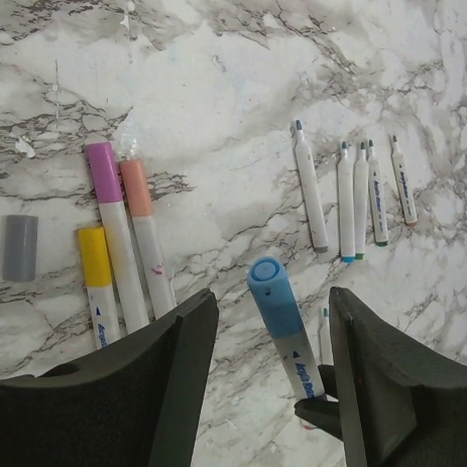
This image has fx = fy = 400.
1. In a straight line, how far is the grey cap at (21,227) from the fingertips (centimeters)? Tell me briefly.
About 12.1 centimeters.
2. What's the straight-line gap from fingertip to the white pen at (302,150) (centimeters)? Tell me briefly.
Close to 18.8 centimeters.
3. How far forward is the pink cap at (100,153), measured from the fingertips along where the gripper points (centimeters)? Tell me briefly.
Close to 8.3 centimeters.
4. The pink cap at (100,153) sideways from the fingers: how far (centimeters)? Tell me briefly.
Best guess: 8.9 centimeters left.
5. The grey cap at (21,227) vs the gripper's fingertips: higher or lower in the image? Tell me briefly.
The grey cap at (21,227) is higher in the image.
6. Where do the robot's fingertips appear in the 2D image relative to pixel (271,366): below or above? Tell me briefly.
In the 2D image, the robot's fingertips are above pixel (271,366).
